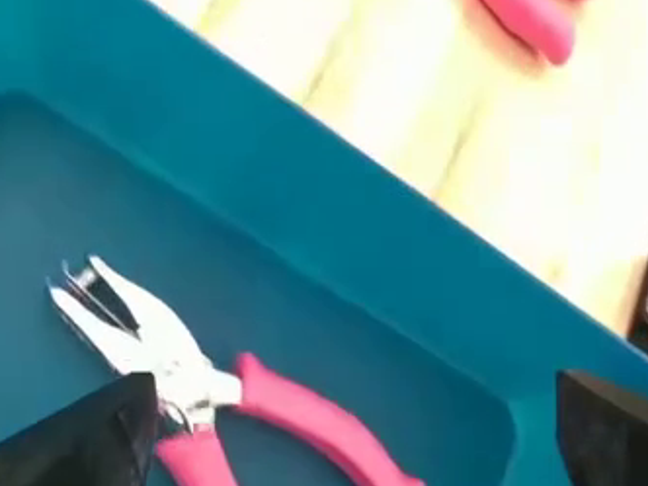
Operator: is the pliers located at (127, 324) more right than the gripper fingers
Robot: No.
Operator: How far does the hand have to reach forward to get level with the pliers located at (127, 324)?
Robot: 82 mm from the fingertips.
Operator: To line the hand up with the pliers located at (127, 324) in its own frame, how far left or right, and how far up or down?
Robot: Shift 61 mm to the left and 24 mm down.
